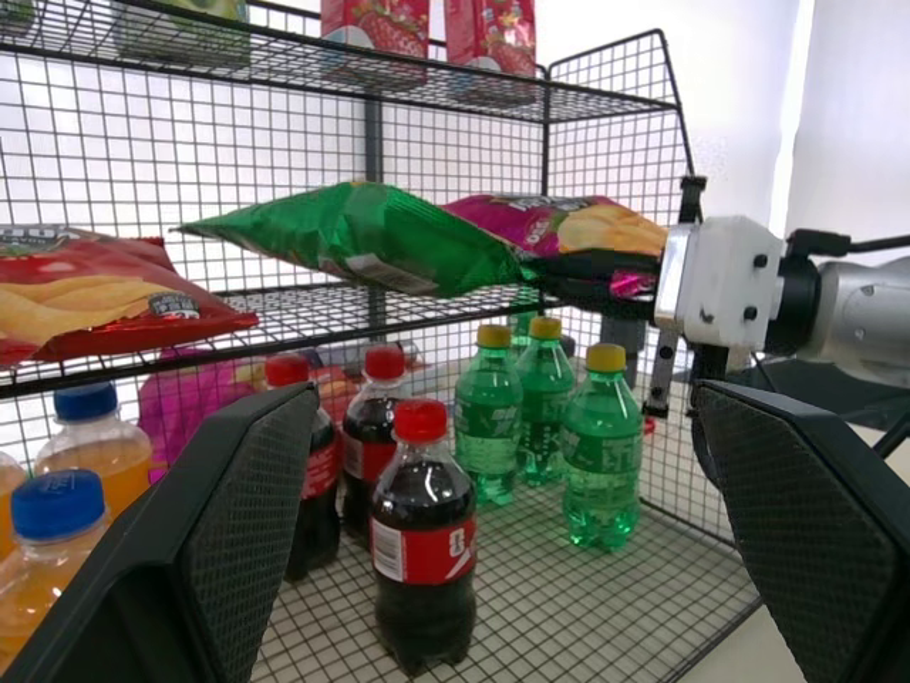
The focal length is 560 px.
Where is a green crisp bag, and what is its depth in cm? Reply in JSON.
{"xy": [371, 234], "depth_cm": 26.0}
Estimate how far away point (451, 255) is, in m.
0.273
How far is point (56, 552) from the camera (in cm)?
20.7
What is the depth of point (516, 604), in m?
0.372
